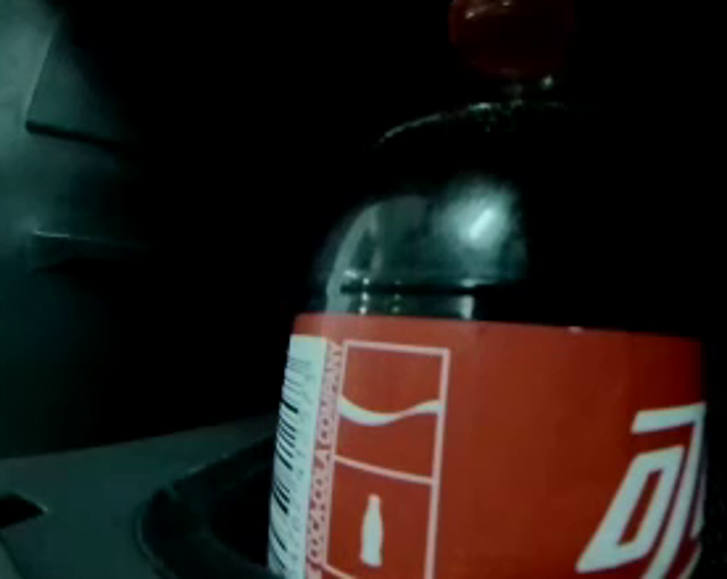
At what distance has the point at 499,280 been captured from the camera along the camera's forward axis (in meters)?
0.059

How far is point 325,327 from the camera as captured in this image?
0.074 meters

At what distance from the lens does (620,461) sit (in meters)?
0.051

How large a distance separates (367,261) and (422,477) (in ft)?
0.117

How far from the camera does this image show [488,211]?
0.206ft

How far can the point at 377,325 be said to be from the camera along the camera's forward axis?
66 millimetres

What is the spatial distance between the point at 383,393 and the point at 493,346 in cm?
1.9

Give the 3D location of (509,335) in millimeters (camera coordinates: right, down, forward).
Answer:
(21, 7, 56)

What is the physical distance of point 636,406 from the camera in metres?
0.052

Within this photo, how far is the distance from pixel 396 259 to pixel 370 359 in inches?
0.66

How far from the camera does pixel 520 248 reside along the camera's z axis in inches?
2.34

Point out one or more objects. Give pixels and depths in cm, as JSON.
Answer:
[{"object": "cola bottle", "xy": [491, 498], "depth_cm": 5.4}]

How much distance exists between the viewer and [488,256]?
0.199 ft

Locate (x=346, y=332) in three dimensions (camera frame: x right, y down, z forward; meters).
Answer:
(-0.003, 0.007, 0.070)

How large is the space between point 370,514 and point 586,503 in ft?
0.106
